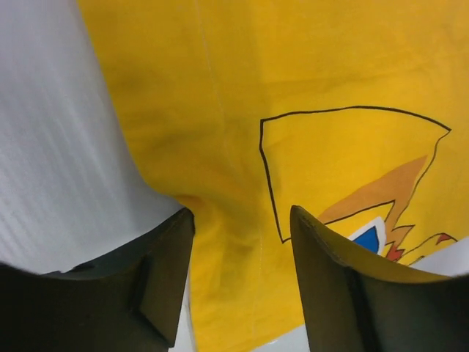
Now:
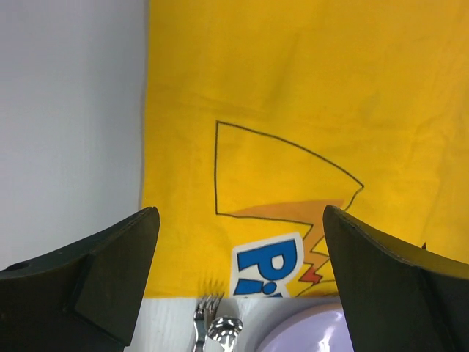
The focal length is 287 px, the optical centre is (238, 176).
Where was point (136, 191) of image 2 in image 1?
out of view
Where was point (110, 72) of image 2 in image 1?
out of view
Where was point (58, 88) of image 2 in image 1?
out of view
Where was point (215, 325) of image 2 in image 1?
out of view
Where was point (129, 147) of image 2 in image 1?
out of view
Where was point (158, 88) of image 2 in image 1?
out of view
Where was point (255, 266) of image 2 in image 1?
out of view
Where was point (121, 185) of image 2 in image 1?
out of view
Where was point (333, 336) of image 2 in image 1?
out of view
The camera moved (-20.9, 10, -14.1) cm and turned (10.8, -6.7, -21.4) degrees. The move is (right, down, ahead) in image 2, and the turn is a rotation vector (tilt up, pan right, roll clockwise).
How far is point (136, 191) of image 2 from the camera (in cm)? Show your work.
Same point in image 1: out of view, so can't triangulate
Estimated depth ≈ 25.4 cm
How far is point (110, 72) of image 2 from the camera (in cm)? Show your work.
Same point in image 1: out of view, so can't triangulate
Estimated depth ≈ 21.8 cm
